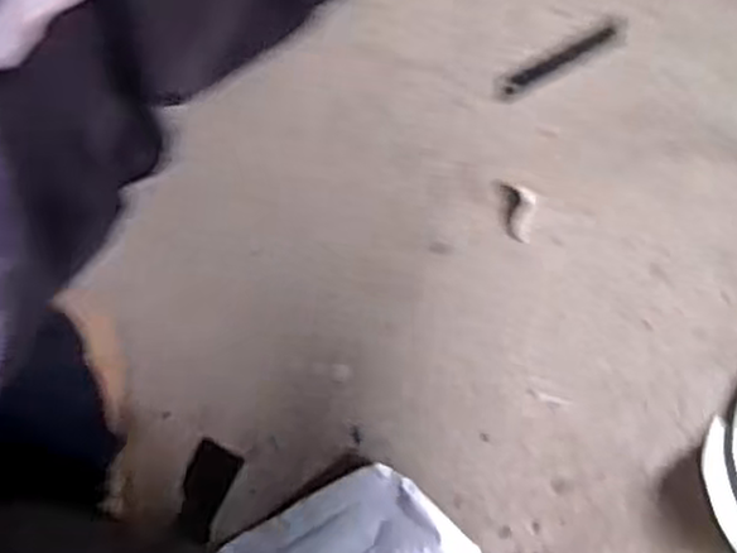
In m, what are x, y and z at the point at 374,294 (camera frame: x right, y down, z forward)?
(0.004, 0.013, 0.672)

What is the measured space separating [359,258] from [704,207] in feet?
0.821

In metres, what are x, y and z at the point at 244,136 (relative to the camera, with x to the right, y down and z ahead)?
(-0.089, -0.100, 0.664)

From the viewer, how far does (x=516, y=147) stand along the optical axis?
2.187 ft

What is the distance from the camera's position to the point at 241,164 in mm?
668

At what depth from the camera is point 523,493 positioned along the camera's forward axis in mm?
664

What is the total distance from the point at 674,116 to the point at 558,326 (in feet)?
0.562

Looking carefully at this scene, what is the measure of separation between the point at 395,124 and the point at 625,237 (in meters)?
0.184

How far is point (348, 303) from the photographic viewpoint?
67.4 cm

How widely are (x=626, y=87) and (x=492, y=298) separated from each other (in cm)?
17.9

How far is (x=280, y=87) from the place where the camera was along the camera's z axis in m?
0.659

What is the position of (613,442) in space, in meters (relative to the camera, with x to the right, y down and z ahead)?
(0.175, 0.118, 0.660)

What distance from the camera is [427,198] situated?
2.189ft

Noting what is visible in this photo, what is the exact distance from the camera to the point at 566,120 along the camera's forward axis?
664 mm

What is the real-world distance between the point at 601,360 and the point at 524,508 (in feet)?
0.392

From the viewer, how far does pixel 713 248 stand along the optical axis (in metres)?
0.660

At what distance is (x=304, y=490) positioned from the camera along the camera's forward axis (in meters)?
0.666

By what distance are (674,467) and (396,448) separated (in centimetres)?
19.8
